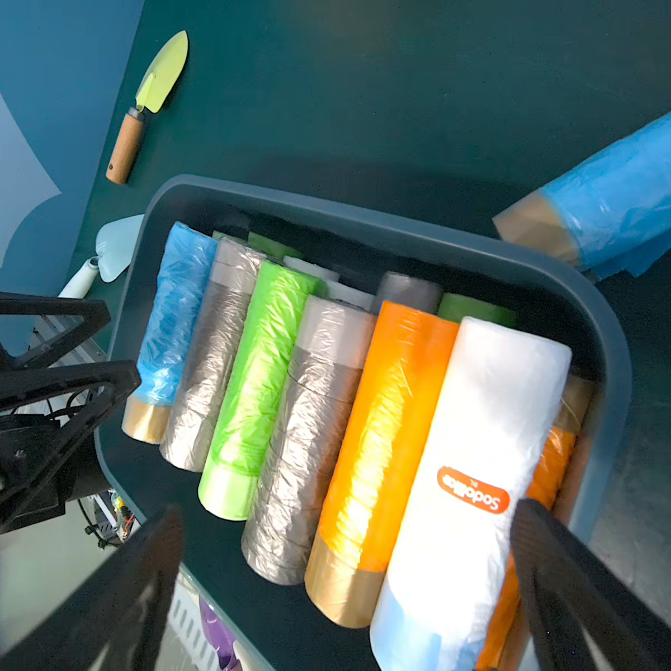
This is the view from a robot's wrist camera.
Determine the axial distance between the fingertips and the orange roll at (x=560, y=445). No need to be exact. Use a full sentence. Ignoring sideways offset, the orange roll at (x=560, y=445) is ahead of the fingertips along the gripper's axis by 7 cm.
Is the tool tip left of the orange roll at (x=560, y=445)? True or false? true
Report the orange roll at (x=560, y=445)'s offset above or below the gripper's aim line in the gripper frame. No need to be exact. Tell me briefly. It's 4 cm down in the gripper's frame.
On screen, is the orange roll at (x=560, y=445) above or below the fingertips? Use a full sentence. In the photo, the orange roll at (x=560, y=445) is above the fingertips.
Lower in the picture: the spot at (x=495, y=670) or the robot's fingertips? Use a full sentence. In the picture, the spot at (x=495, y=670) appears lower than the robot's fingertips.
